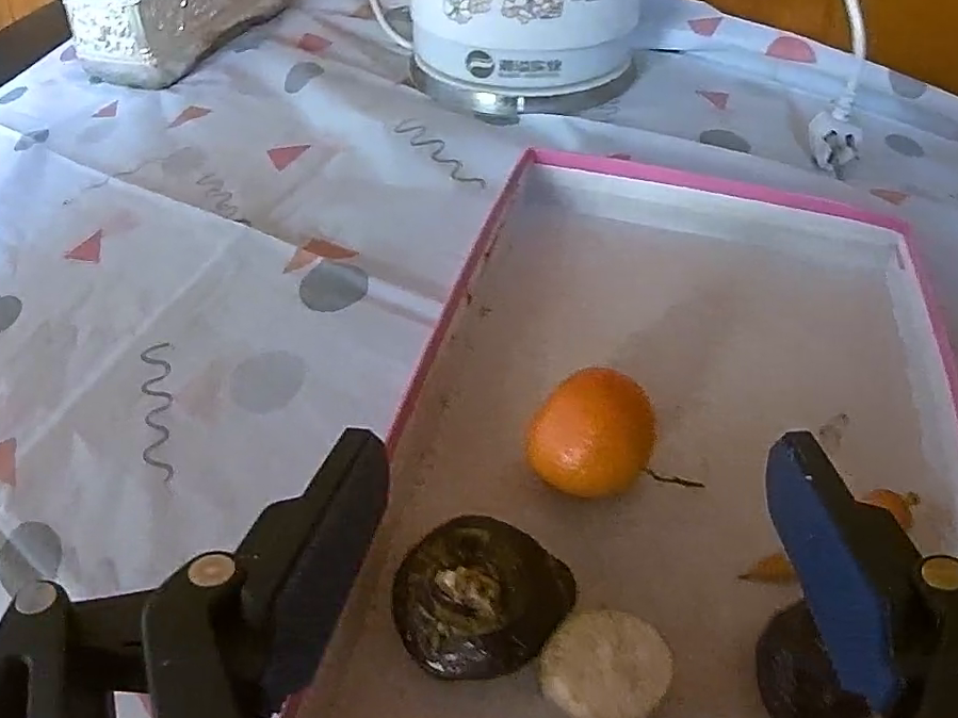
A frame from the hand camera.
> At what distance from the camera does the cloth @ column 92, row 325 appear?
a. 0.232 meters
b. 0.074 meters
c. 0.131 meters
a. 0.232 meters
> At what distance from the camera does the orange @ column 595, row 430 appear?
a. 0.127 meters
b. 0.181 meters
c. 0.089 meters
b. 0.181 meters
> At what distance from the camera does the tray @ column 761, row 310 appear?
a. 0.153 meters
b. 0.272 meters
b. 0.272 meters
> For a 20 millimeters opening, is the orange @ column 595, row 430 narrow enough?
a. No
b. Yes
a. No
